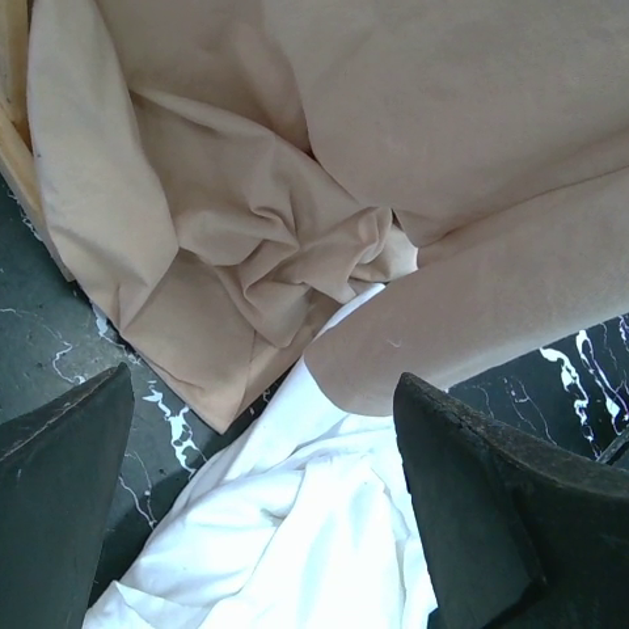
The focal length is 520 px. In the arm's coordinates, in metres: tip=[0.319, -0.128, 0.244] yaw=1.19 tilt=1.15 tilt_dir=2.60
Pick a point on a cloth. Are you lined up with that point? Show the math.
Cloth: at (291, 531)
Spot straight below the gripper: (149, 420)
Error right in the picture: about 0.083 m
Error up in the picture: about -0.067 m
Picture right, in the arm's axes = (cos(yaw), sin(yaw)) = (cos(1.19), sin(1.19)) = (0.372, 0.928)
Picture up, in the arm's axes = (-sin(yaw), cos(yaw)) = (-0.928, 0.372)
Move = error right * picture right + error up * picture up = 0.083 * (0.372, 0.928) + (-0.067) * (-0.928, 0.372) = (0.093, 0.052) m
Goal = tip + move = (0.319, -0.128) + (0.093, 0.052) = (0.412, -0.076) m
Distance to move = sqrt(0.093^2 + 0.052^2) = 0.107 m
Lined up (within 0.02 m)? 0.107 >= 0.02, so no
